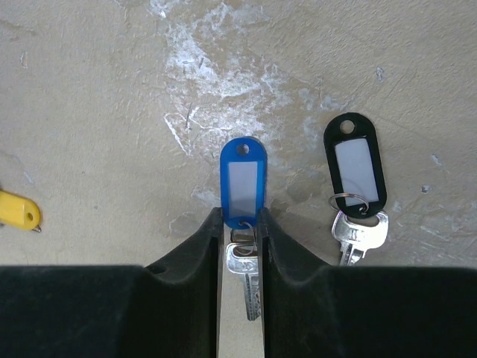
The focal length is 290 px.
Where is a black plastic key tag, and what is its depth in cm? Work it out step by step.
Position in the image: (352, 148)
Edge pixels: (345, 114), (363, 217)
Size in the image = √((363 − 345)² + (217 − 114)²) = 105 px
True size ≈ 4.8 cm
Distance = focal length × true size / size in the image = 290 × 4.8 / 105 = 13.3 cm
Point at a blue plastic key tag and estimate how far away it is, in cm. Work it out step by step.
Position in the image: (244, 154)
Edge pixels: (243, 137), (243, 228)
Size in the image = 228 − 137 = 91 px
True size ≈ 4.7 cm
Distance = focal length × true size / size in the image = 290 × 4.7 / 91 = 15.0 cm
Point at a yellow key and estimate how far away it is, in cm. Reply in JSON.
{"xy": [19, 212], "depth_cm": 19.7}
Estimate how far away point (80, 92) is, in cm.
16.3
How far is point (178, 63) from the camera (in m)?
0.144
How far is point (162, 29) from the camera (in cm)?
14.1
